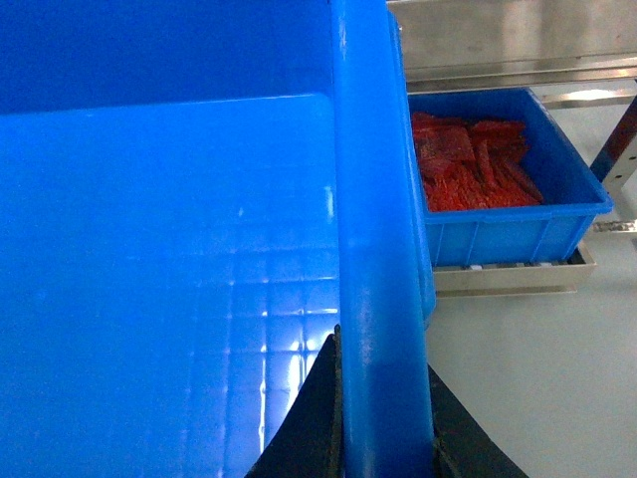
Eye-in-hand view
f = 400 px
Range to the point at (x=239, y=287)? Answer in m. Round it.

0.25 metres

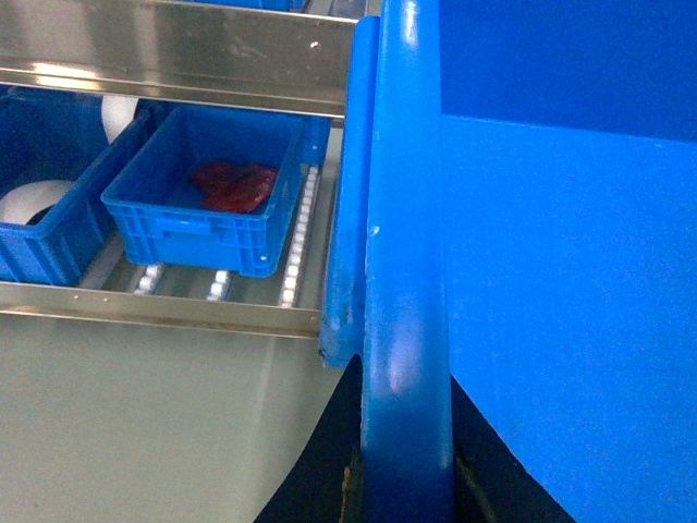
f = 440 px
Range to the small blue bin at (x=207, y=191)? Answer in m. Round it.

1.03 metres

